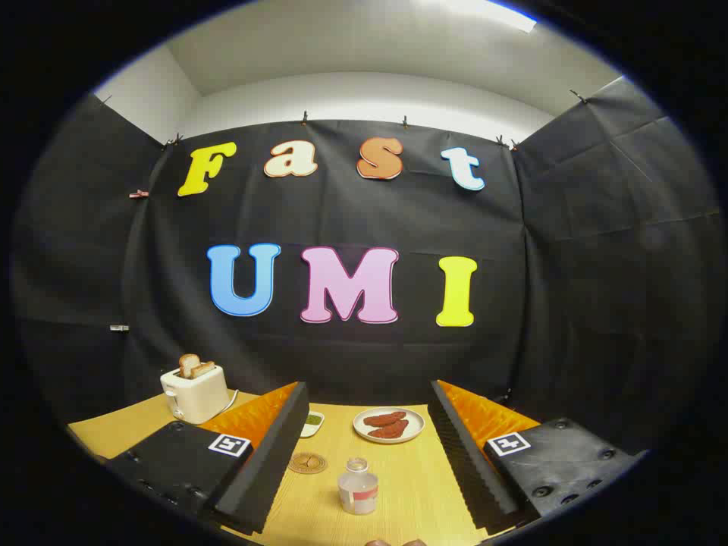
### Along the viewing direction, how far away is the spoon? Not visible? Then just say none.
none

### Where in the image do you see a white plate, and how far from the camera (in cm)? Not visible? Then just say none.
(388,425), 52.1 centimetres

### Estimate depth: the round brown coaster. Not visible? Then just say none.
Its depth is about 35.7 centimetres.

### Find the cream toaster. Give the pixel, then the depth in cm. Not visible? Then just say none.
(195,391), 45.6 centimetres

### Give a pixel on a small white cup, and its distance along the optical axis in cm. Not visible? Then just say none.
(312,425), 51.2 centimetres

